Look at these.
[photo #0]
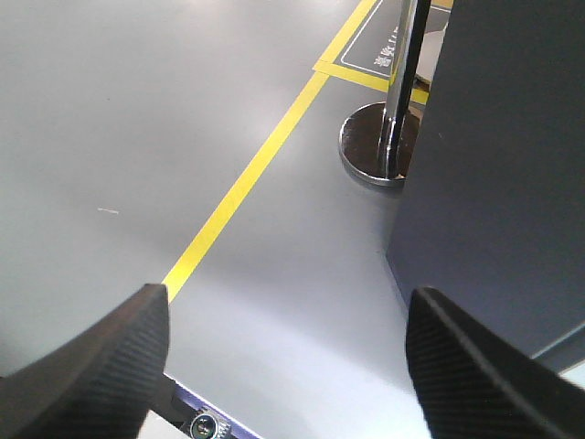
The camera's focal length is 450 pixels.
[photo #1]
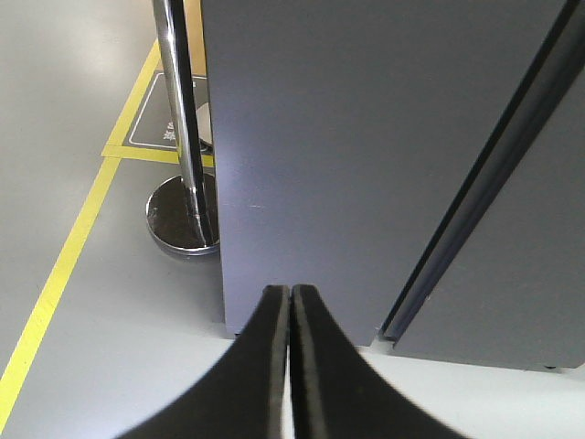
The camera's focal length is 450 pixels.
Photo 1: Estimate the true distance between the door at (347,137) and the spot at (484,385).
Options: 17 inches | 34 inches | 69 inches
34 inches
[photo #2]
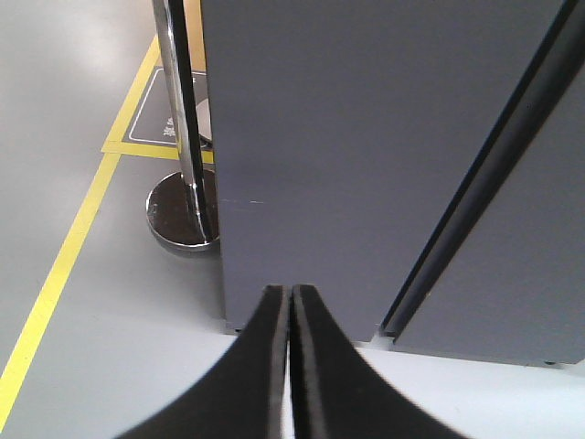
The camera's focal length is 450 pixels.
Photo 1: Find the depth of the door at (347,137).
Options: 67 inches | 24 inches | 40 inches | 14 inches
24 inches
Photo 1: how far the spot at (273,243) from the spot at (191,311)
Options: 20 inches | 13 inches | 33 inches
20 inches
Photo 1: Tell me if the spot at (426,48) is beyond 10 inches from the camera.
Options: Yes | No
Yes
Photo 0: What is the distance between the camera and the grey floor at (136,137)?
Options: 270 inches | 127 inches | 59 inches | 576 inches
59 inches
